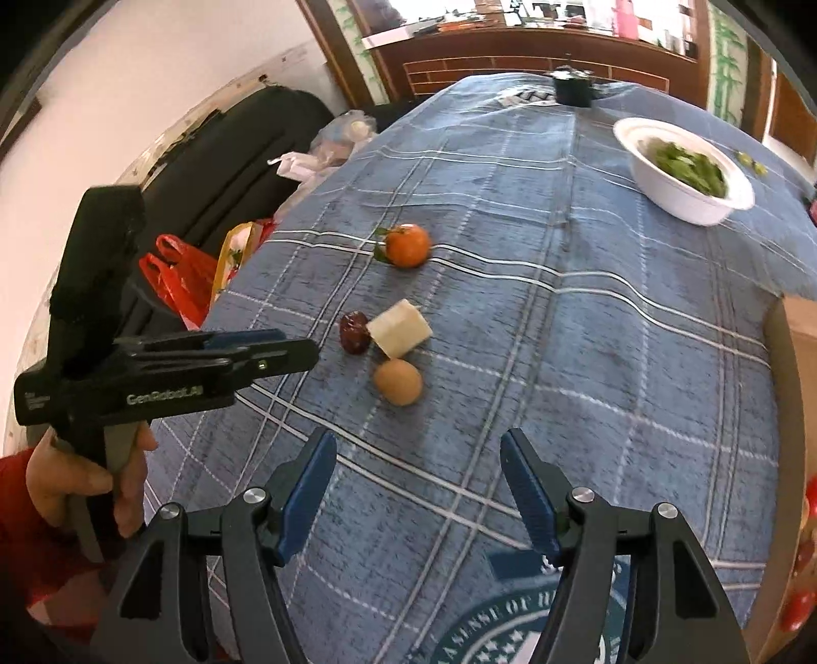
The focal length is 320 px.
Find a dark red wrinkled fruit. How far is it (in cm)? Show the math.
Position in the image: (353, 333)
Endpoints: (352, 311), (356, 355)
Apparent span = √((356 - 352)² + (355 - 311)²) = 44 px
True span ≈ 3.1 cm
Distance from the camera = focal length · true span / apparent span = 320 · 3.1 / 44 = 22.5 cm
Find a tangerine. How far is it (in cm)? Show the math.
Position in the image: (407, 244)
Endpoints: (385, 246), (431, 246)
Apparent span = 431 - 385 = 46 px
True span ≈ 3.5 cm
Distance from the camera = focal length · true span / apparent span = 320 · 3.5 / 46 = 24.3 cm
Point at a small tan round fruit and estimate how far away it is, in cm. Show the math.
Position in the image: (396, 381)
Endpoints: (378, 366), (418, 397)
Apparent span = √((418 - 378)² + (397 - 366)²) = 51 px
True span ≈ 3.0 cm
Distance from the camera = focal length · true span / apparent span = 320 · 3.0 / 51 = 18.8 cm
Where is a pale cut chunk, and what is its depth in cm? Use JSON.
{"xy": [399, 328], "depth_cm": 18.6}
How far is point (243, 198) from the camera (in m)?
0.860
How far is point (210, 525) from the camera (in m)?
0.061
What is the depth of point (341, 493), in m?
0.173
